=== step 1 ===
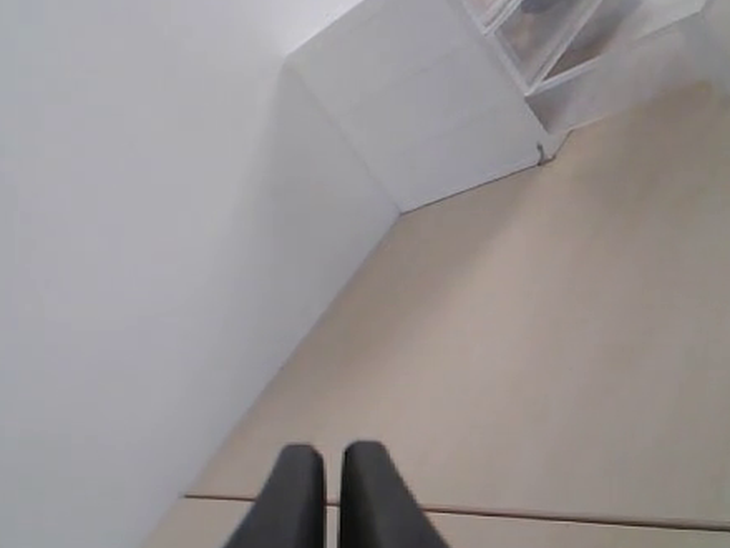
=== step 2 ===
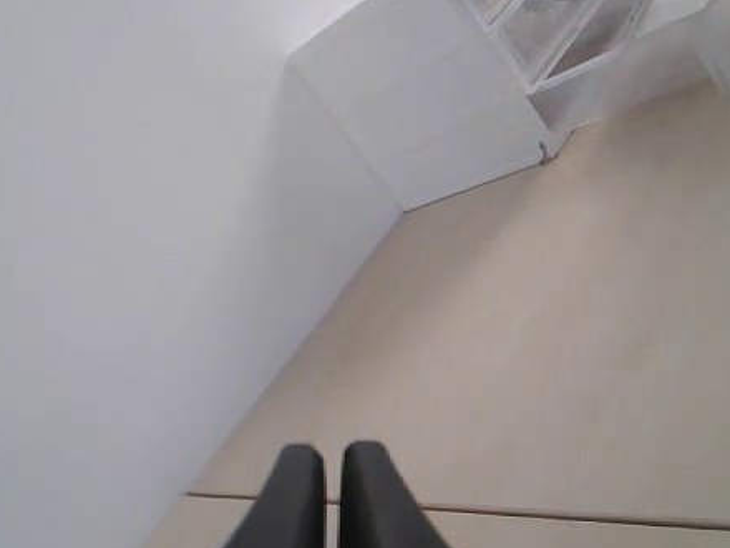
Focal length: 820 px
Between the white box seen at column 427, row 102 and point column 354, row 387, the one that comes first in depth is point column 354, row 387.
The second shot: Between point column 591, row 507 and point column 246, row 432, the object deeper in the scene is point column 246, row 432.
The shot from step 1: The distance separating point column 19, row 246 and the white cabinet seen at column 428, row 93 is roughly 0.361 meters.
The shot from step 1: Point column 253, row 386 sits 0.711 meters from the camera.
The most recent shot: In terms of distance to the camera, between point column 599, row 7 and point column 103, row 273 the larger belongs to point column 599, row 7.
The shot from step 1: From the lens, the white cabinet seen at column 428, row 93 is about 0.720 meters away.
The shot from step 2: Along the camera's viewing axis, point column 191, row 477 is 0.663 meters out.
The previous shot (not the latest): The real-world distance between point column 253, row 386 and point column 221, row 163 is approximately 0.196 meters.
